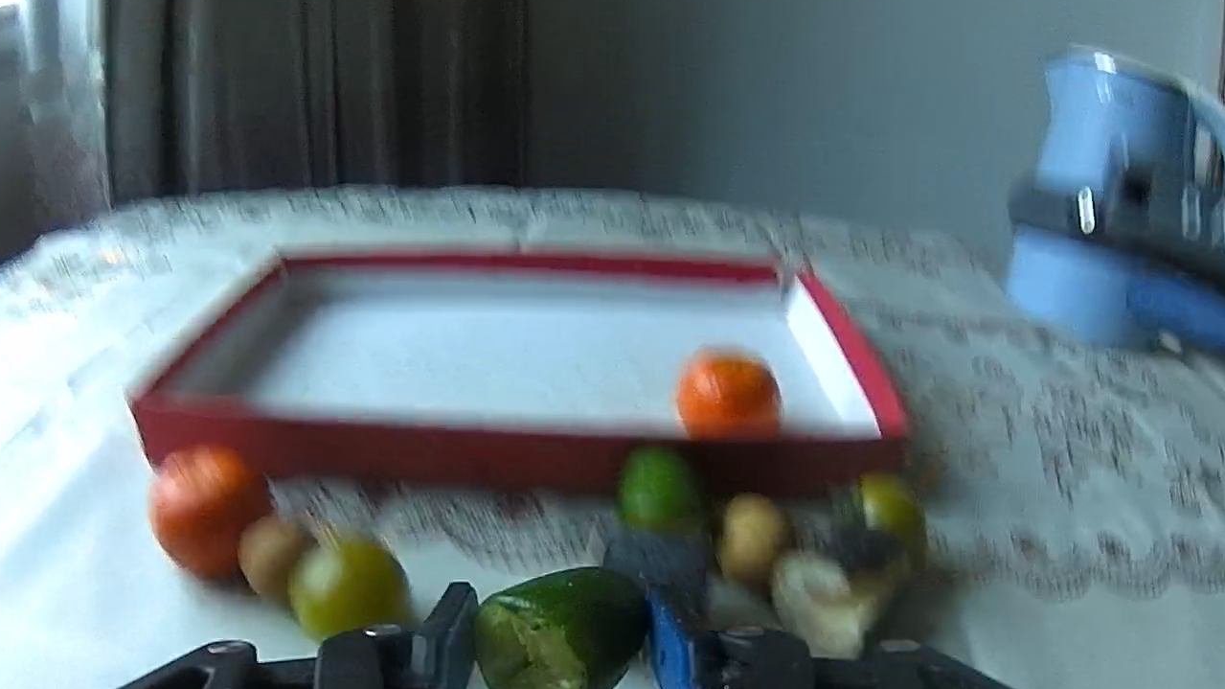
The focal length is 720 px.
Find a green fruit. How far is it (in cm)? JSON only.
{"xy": [661, 489], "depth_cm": 22.6}
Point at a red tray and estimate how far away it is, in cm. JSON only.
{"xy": [487, 447], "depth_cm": 25.3}
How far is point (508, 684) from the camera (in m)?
0.120
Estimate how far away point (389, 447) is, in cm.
25.5
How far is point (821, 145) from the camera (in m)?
1.066
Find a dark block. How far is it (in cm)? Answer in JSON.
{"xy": [661, 561], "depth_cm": 19.3}
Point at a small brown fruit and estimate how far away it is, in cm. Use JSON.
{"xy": [272, 556], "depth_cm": 20.5}
